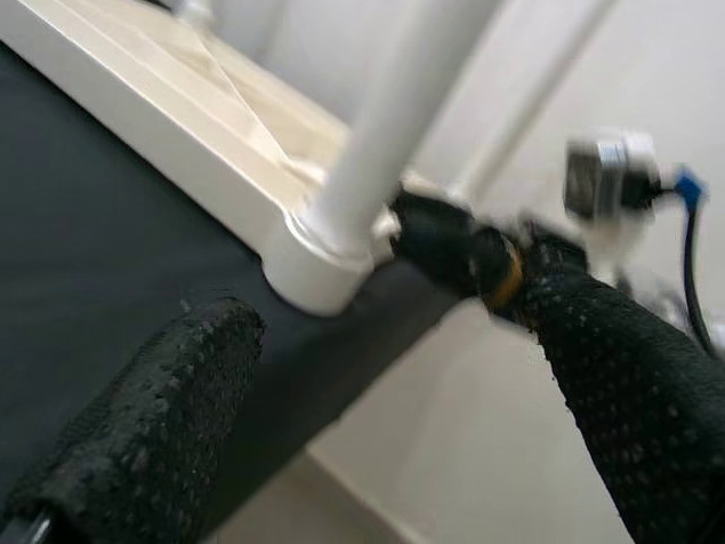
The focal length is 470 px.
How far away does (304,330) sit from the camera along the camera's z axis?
28.1 cm

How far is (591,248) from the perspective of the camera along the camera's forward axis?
26.9cm

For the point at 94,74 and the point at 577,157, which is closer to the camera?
the point at 577,157

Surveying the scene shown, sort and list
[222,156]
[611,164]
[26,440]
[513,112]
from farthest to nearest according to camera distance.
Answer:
[513,112] > [222,156] > [611,164] > [26,440]

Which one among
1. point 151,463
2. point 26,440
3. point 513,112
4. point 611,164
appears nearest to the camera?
point 151,463

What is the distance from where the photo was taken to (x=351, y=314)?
31.8 cm

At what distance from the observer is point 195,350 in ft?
0.238

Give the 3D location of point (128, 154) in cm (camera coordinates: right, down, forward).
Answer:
(-17.4, -8.7, 34.7)

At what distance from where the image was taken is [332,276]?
283 mm

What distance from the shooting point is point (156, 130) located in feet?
1.077

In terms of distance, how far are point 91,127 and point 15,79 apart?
6.9cm

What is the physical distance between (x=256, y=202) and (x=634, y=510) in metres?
0.272

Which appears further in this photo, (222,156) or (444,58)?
(222,156)

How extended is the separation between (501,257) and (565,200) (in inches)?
2.19

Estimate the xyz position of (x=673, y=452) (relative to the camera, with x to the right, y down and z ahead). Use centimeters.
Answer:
(4.1, 2.4, 6.1)

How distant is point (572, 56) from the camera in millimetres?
503

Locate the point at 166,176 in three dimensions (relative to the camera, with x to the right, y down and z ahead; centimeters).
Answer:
(-14.3, -6.9, 33.8)

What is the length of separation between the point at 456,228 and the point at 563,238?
7.0 cm

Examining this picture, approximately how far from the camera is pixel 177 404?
65 mm

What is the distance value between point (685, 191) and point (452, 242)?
0.378 ft

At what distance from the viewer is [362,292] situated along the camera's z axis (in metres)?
0.341
